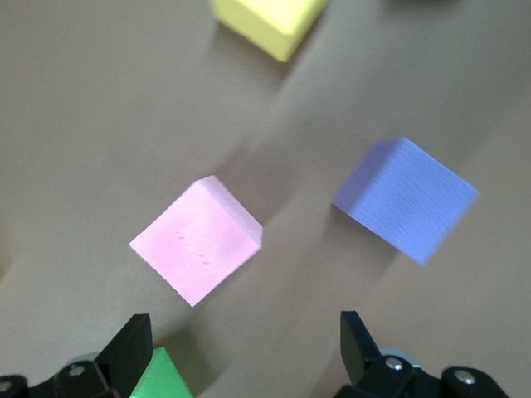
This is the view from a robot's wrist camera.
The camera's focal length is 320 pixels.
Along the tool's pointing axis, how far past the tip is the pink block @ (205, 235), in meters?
0.049 meters

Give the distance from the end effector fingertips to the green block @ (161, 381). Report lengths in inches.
5.7 inches

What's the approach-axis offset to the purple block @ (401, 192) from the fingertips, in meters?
0.048 meters

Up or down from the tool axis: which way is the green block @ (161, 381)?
down

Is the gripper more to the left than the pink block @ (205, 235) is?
no

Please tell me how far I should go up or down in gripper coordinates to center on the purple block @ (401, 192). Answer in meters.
up by 0.059 meters

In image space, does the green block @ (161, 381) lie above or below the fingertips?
below

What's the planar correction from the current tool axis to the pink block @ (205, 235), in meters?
left by 0.029 meters; up by 0.031 meters

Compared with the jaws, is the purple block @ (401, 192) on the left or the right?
right

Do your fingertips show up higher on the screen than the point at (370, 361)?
yes

